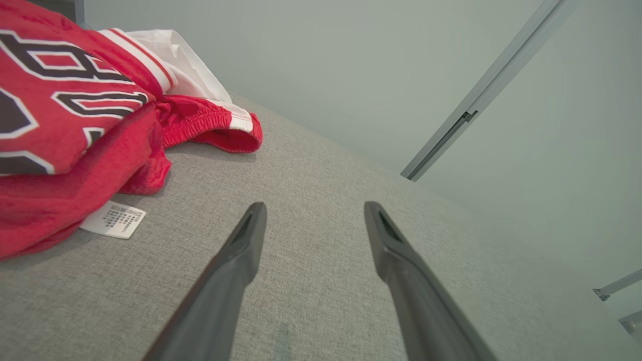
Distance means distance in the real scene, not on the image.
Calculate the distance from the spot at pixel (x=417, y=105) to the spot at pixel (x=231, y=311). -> Around 69.5 centimetres
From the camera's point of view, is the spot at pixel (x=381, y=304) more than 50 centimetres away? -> Nope
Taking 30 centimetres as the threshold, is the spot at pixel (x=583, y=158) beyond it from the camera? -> Yep
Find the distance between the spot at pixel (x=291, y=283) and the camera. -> Around 19.0 centimetres
